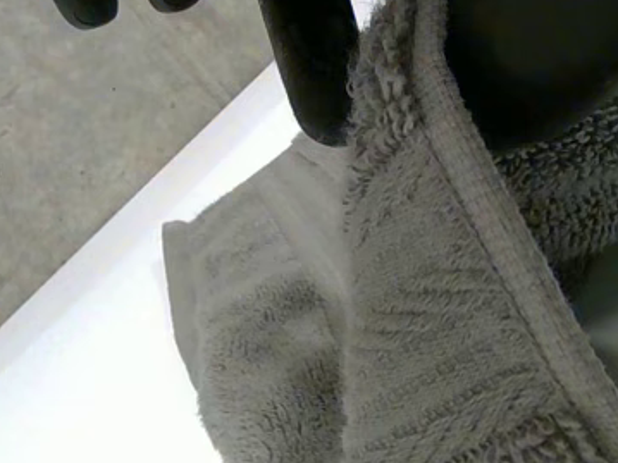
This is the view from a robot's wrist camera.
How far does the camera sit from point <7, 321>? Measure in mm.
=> around 654 mm
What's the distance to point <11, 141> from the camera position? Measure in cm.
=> around 63.7 cm
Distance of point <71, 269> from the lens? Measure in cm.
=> around 63.1 cm
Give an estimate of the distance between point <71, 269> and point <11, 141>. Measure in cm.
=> around 13.0 cm
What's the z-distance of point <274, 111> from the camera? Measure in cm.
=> around 58.9 cm
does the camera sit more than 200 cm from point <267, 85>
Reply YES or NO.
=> NO
